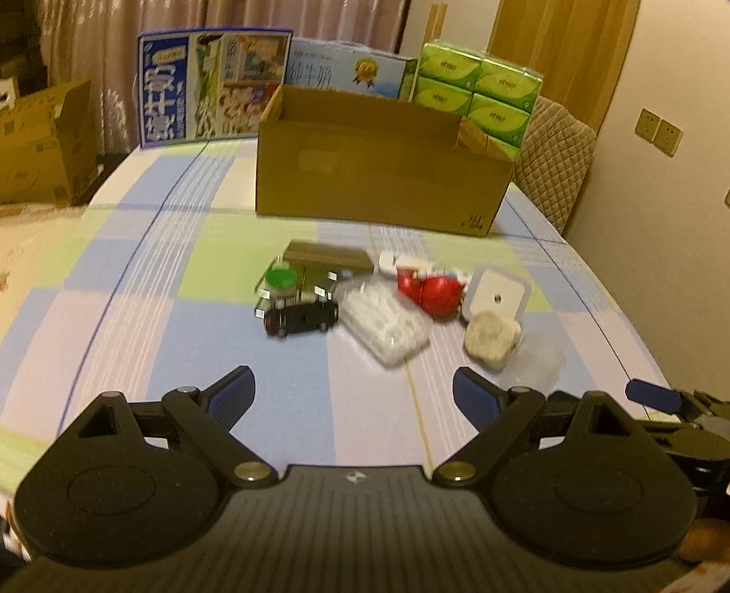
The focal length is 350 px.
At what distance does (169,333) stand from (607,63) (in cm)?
125.5

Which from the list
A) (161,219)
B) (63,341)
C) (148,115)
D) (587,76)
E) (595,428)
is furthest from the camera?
(587,76)

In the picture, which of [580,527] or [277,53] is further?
[277,53]

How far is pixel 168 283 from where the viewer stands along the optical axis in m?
0.31

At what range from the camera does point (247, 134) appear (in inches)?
23.40

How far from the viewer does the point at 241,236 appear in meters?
0.39

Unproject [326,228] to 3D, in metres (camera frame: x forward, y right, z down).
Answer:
(0.437, -0.048, -0.087)

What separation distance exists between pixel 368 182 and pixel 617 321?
16.12 inches

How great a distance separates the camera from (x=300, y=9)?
1098 mm

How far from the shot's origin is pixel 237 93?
0.52 meters

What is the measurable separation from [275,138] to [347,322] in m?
0.22

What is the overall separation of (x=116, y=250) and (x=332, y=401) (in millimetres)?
303

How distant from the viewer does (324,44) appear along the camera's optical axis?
0.54m

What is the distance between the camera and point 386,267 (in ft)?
1.24

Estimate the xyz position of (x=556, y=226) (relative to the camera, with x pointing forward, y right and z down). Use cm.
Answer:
(99.8, 62.5, -22.2)

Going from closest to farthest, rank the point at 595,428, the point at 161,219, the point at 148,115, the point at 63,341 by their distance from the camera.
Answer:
the point at 595,428, the point at 63,341, the point at 161,219, the point at 148,115

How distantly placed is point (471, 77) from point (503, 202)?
0.28 m

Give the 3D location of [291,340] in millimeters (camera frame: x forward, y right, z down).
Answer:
(298, -64, 38)

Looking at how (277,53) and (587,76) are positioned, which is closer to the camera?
(277,53)

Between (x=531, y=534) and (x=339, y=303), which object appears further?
(x=339, y=303)

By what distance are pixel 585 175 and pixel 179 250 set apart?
1.18 m

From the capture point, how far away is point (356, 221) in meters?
0.45

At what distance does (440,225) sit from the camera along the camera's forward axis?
1.554 feet
